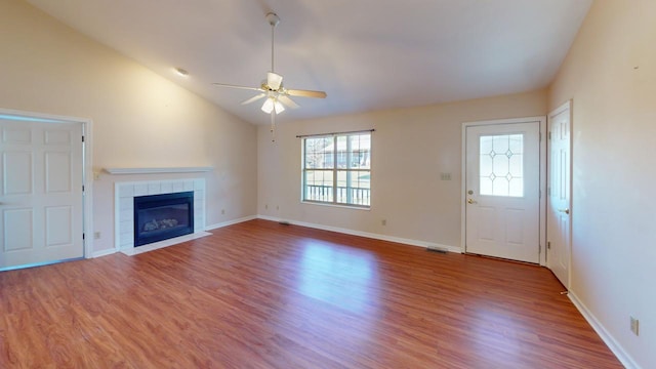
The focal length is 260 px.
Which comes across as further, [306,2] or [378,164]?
[378,164]

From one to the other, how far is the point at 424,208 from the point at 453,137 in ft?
4.22

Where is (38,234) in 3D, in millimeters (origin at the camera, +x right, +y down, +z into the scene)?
(-4086, 702, 3738)

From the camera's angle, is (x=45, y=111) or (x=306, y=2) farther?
(x=45, y=111)

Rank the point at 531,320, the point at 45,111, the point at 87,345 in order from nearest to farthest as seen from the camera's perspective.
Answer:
1. the point at 87,345
2. the point at 531,320
3. the point at 45,111

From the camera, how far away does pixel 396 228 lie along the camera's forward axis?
16.4ft

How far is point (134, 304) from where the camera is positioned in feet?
8.84

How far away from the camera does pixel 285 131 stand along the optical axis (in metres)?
6.45

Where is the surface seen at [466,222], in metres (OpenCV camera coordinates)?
(2.25, 0.62, 4.30)

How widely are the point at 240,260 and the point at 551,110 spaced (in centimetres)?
480

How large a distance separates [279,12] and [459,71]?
7.81 feet

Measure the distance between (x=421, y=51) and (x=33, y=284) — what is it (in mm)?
5402

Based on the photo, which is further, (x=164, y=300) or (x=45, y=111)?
(x=45, y=111)

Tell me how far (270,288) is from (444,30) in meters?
3.44

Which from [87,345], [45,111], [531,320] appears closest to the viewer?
[87,345]

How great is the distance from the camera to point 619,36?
2.03 metres

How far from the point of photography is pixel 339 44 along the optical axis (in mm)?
3279

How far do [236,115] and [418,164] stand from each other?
171 inches

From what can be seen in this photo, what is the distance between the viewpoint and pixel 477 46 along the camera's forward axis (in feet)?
9.87

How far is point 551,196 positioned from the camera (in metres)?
3.48

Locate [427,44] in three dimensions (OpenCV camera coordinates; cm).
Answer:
(116, -162, 307)

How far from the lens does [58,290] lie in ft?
9.79

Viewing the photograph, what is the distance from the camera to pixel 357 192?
220 inches
